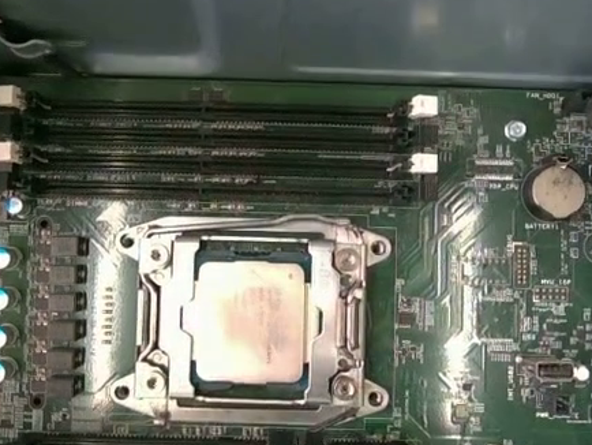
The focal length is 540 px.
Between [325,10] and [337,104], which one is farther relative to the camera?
[337,104]

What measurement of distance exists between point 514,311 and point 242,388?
10.6cm

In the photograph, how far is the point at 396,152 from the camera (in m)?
0.20

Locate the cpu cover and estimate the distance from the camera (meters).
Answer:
(337,313), 0.195 meters

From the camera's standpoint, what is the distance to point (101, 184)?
0.20m

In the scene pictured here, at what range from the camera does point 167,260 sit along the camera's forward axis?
19.3cm

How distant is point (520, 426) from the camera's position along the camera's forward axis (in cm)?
20.3

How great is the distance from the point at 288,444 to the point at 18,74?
167mm

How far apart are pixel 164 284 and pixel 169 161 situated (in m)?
0.05

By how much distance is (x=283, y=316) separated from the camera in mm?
193

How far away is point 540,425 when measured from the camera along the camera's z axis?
0.20 metres

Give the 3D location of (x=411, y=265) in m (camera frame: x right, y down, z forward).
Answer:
(0.043, 0.016, 0.206)

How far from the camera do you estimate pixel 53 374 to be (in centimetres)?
19.1

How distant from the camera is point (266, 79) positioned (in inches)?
8.29

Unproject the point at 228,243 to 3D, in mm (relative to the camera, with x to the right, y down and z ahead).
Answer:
(-25, 8, 199)

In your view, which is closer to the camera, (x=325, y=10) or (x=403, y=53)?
(x=325, y=10)

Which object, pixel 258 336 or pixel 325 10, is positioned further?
pixel 258 336

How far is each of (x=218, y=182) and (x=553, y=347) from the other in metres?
0.14
